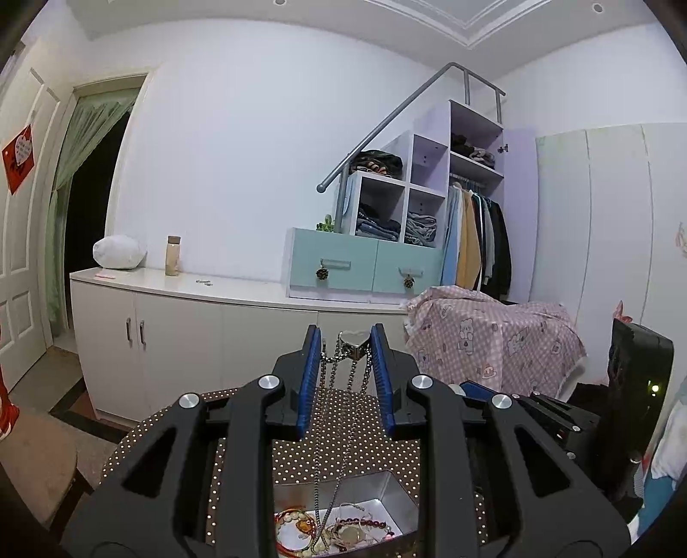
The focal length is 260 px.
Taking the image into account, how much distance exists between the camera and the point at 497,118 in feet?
4.564

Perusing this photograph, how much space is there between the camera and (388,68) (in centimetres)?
145.9

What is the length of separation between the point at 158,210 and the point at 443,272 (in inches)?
60.53

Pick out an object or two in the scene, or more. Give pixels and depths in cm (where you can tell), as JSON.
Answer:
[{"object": "ball-chain necklace", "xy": [317, 458]}, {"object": "metal tin", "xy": [397, 494]}, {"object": "brown polka-dot cloth", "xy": [369, 447], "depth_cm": 34.2}]

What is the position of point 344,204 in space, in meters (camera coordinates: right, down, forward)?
(-0.004, -0.277, 1.167)

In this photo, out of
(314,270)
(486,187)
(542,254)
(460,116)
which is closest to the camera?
(314,270)

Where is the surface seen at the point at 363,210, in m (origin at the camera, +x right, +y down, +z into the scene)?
(0.082, -0.264, 1.232)

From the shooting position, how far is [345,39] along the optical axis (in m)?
1.351

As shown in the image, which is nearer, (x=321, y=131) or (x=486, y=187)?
(x=321, y=131)

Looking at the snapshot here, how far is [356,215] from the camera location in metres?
1.139

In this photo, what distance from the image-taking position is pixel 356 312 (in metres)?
1.052

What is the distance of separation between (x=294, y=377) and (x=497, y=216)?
153.8 cm

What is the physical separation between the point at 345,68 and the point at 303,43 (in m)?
0.342

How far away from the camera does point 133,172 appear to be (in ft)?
3.558

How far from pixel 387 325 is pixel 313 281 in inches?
14.42

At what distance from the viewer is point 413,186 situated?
3.948ft

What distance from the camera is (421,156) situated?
1391mm

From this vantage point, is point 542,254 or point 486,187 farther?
point 486,187
